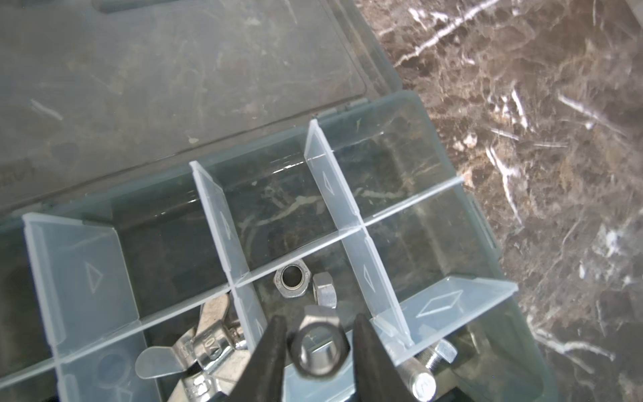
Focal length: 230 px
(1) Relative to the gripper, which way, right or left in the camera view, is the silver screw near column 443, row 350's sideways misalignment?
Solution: right
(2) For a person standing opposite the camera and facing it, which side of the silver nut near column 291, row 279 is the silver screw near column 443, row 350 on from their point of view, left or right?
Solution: left
